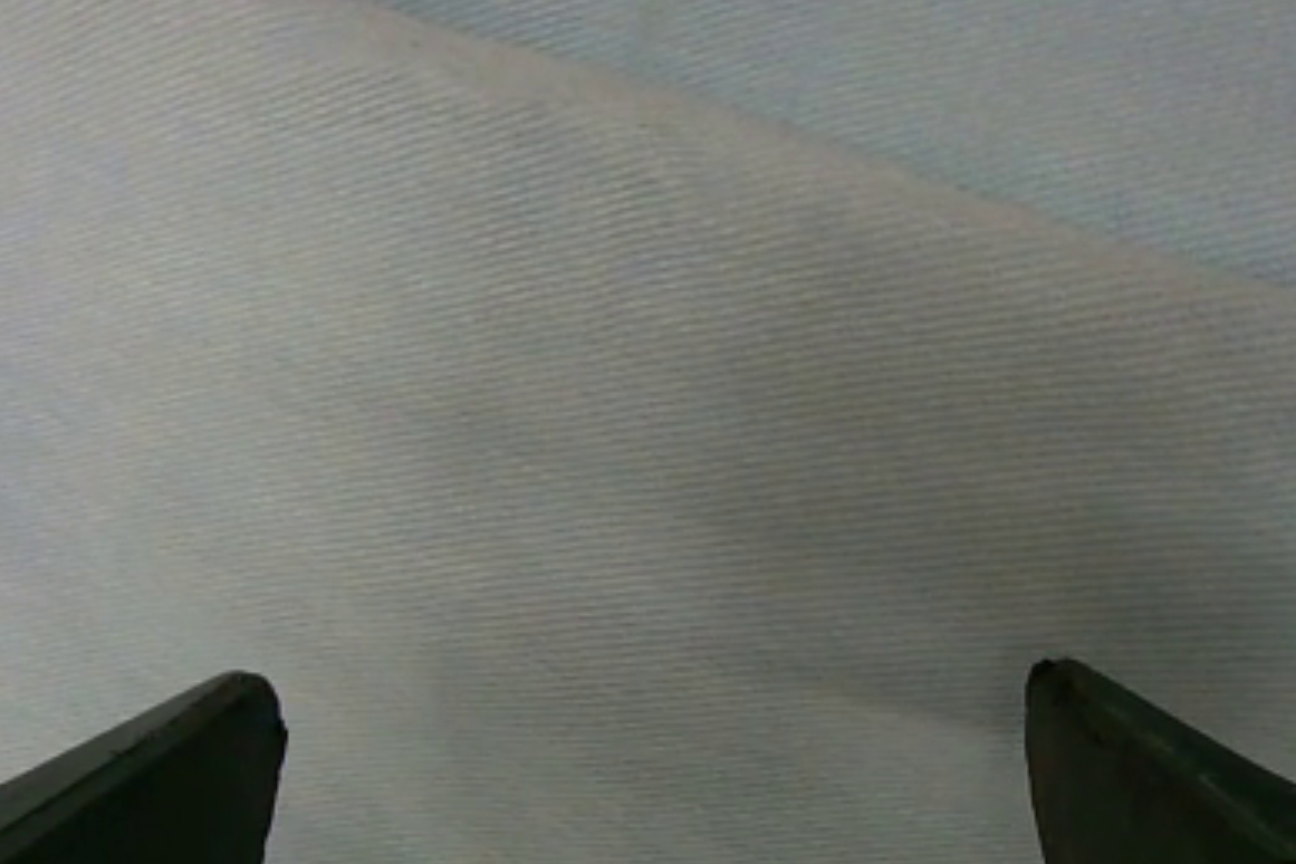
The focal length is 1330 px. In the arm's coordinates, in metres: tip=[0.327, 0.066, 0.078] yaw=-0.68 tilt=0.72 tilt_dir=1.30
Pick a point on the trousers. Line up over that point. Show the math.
Trousers: at (691, 316)
Where the gripper would land: (758, 598)
Error right in the picture ≈ -0.009 m
Error up in the picture ≈ 0.039 m
Picture right, in the arm's axes = (cos(yaw), sin(yaw)) = (cos(-0.68), sin(-0.68)) = (0.778, -0.629)
Picture up, in the arm's axes = (-sin(yaw), cos(yaw)) = (0.629, 0.778)
Move = error right * picture right + error up * picture up = -0.009 * (0.778, -0.629) + 0.039 * (0.629, 0.778) = (0.018, 0.036) m
New position = tip + move = (0.327, 0.066) + (0.018, 0.036) = (0.345, 0.102) m
Length of the move = sqrt(0.018^2 + 0.036^2) = 0.040 m
Lined up before the move (within 0.02 m)? 0.040 >= 0.02, so no
